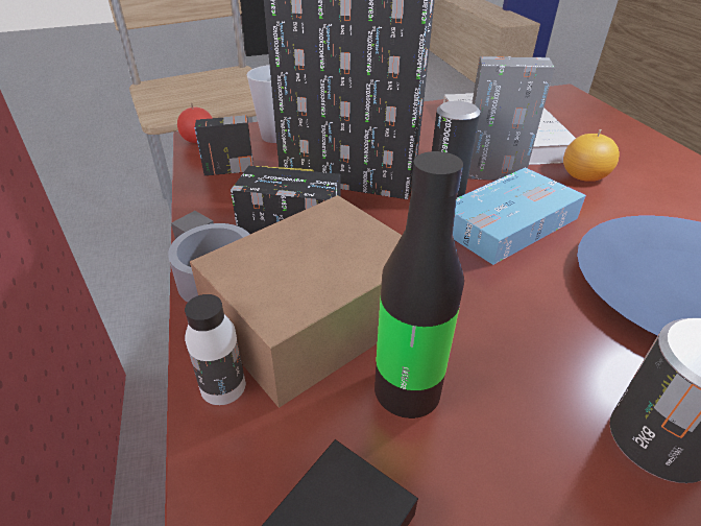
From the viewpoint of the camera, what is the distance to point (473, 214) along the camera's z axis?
2.018 ft

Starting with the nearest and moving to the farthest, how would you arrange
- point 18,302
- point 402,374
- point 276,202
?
point 402,374 → point 276,202 → point 18,302

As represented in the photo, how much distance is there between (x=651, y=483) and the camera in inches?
15.56

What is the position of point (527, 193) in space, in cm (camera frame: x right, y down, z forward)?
(22.6, -9.0, 65.3)

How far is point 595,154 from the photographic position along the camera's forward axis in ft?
2.320

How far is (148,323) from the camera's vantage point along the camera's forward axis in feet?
4.601

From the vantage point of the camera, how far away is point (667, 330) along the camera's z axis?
37.1 centimetres

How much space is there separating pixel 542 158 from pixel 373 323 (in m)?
0.474

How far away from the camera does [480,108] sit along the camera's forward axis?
27.03 inches

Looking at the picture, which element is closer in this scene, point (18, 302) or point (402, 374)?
point (402, 374)

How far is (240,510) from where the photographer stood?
14.43 inches

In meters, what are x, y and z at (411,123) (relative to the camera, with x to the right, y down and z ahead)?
(0.077, -0.180, 0.639)

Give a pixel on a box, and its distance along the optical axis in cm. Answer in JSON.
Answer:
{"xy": [513, 214], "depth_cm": 61.5}

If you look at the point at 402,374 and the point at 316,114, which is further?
the point at 316,114

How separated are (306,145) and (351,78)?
0.120m

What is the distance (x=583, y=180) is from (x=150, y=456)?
102.7cm

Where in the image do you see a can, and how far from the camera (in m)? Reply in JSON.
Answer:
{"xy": [695, 399], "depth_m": 0.343}

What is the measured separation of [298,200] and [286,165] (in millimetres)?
164

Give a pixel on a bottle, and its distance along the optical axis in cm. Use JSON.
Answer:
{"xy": [420, 293], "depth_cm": 34.4}

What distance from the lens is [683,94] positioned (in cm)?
196.2
